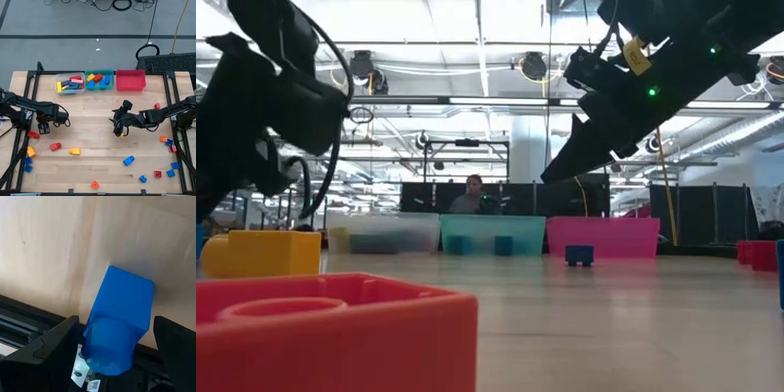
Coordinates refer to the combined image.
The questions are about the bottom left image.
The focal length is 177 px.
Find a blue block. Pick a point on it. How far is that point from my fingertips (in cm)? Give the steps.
Where the fingertips would meet: at (116, 326), depth ≈ 11.0 cm
Blue block: at (121, 321), depth ≈ 8.8 cm
Ahead = object depth - fingertip depth = 8.8 - 11.0 = -2.2 cm
Right of the fingertips ≈ 0.1 cm
Down from the fingertips ≈ -0.6 cm
Distance = √(ahead² + right² + down²) = √((-2.2)² + 0.1² + (-0.6)²) = 2.3 cm
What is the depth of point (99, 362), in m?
0.080
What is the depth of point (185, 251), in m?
0.093
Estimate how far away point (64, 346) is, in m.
0.077
